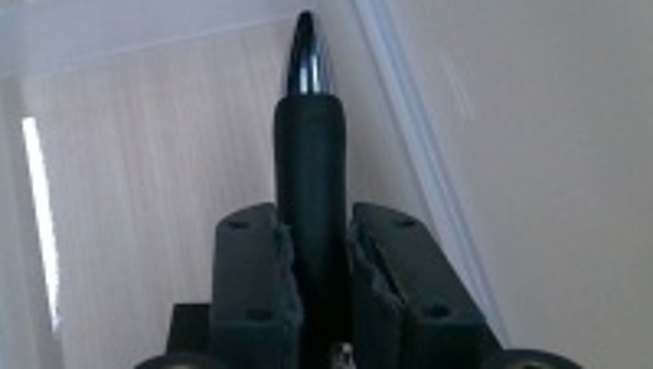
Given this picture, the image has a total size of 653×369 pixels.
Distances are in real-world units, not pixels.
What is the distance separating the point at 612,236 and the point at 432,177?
35 millimetres

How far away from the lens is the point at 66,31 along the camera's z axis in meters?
0.143

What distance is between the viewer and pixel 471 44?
0.151 meters

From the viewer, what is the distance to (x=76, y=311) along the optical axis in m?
0.123

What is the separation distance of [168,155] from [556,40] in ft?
0.272

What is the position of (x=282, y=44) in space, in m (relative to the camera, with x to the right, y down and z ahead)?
(-0.009, -0.029, 0.147)

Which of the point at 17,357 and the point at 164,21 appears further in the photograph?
the point at 164,21

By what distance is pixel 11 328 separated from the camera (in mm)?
120

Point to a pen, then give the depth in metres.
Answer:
(311, 138), 0.098 metres

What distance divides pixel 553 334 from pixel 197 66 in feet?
0.277

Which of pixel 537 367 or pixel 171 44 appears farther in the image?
pixel 171 44

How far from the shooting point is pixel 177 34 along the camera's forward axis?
0.145 m

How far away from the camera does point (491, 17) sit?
0.502ft

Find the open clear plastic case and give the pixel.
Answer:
(53, 66)

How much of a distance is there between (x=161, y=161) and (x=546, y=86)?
0.078m

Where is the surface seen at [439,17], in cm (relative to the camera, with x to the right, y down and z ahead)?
(2.3, -3.5, 15.2)

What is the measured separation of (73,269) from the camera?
4.93 inches

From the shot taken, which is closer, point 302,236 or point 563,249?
point 302,236

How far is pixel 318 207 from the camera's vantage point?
0.316 ft
